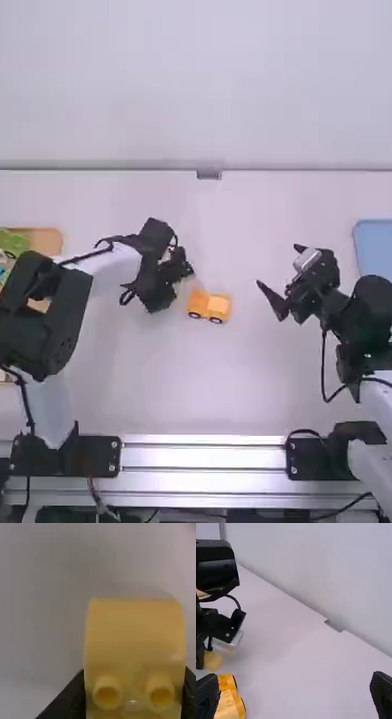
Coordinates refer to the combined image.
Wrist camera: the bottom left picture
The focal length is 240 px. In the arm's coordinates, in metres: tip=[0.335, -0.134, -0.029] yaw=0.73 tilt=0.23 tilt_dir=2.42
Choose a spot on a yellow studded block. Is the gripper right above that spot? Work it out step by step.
Yellow studded block: pixel (134, 634)
Going straight down, the gripper lands at: (134, 680)
Gap right in the picture ≈ 0.001 m
Gap up in the picture ≈ 0.026 m
Picture right, in the arm's axes = (cos(yaw), sin(yaw)) = (cos(0.73), sin(0.73)) = (0.745, 0.667)
Picture up, in the arm's axes = (-sin(yaw), cos(yaw)) = (-0.667, 0.745)
Move = gap right × picture right + gap up × picture up = 0.001 × (0.745, 0.667) + 0.026 × (-0.667, 0.745) = (-0.017, 0.020) m
Target = tip + move = (0.335, -0.134) + (-0.017, 0.020) = (0.318, -0.114) m
Length of the move = √((-0.017)² + 0.020²) = 0.026 m
Lined up (within 0.02 m)? 0.026 ≥ 0.02, so no
